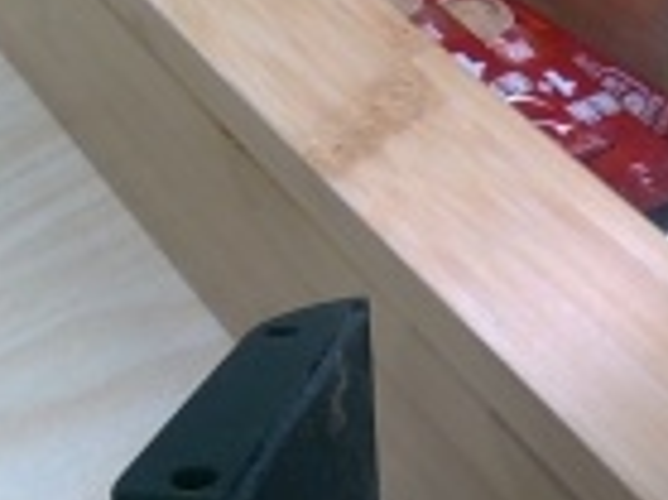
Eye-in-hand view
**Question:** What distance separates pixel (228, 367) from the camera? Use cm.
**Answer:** 8.8 centimeters

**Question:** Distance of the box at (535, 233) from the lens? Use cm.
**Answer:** 11.0 centimeters

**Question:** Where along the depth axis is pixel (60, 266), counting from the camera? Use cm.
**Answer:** 23.3 centimeters

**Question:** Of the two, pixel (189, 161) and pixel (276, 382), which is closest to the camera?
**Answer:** Pixel (276, 382)

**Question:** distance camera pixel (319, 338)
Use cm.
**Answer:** 9.1 centimeters

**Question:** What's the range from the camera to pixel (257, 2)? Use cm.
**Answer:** 14.1 centimeters

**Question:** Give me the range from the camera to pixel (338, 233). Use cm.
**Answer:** 12.4 centimeters

